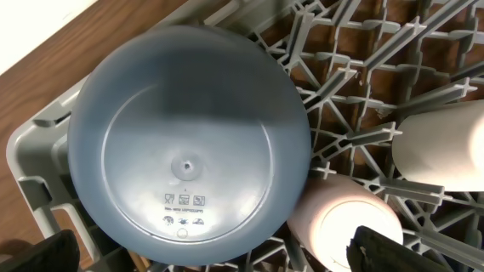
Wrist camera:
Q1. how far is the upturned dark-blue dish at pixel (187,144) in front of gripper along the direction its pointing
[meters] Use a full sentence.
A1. Counting only the direction the gripper points, the upturned dark-blue dish at pixel (187,144) is ahead of the jaw tips by 0.101 meters.

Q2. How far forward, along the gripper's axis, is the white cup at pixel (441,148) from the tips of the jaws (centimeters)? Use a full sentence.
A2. Depth-wise, along the approach, the white cup at pixel (441,148) lies in front of the fingers by 10.5 centimeters.

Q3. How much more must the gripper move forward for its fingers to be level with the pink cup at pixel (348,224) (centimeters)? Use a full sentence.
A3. To be level with the pink cup at pixel (348,224), the gripper must still advance 7.0 centimeters.

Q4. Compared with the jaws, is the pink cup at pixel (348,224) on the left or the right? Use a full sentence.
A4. To reach the pink cup at pixel (348,224), the hand has to go right.

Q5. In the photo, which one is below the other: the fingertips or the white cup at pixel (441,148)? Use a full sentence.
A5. In the photo, the fingertips are below the white cup at pixel (441,148).

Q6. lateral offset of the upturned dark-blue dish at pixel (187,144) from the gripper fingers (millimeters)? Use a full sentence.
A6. Relative to the jaws, the side-to-side position of the upturned dark-blue dish at pixel (187,144) is 15 millimeters to the left.

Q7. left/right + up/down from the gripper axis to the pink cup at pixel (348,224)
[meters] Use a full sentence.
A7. To line the gripper up with the pink cup at pixel (348,224) in its own frame, it should move 0.089 meters to the right and 0.045 meters down.

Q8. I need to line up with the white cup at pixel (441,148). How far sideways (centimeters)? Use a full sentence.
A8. Laterally, the white cup at pixel (441,148) lies away from the gripper tips by 16.3 centimeters to the right.

